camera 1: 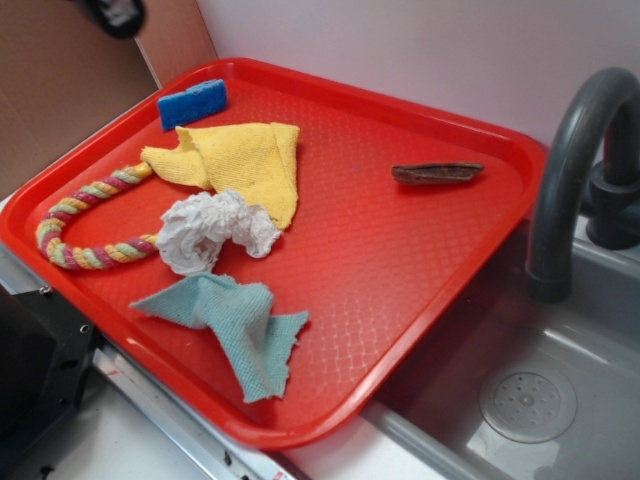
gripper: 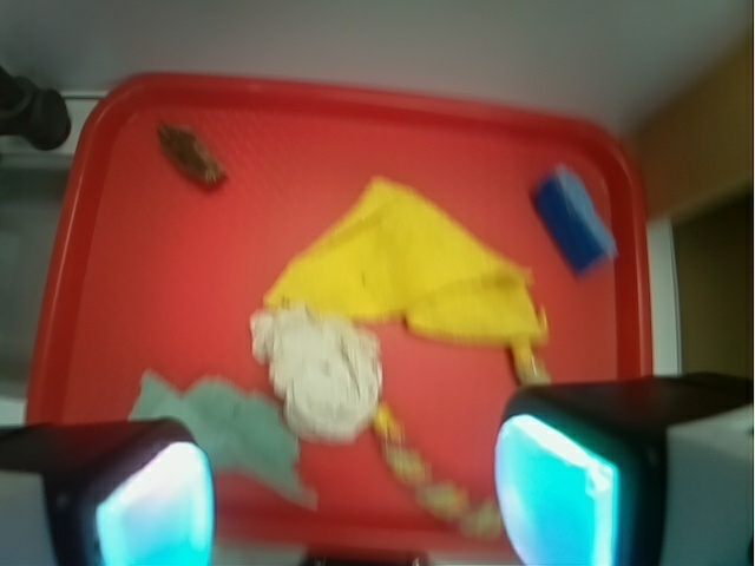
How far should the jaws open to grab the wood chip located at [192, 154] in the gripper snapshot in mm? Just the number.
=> 23
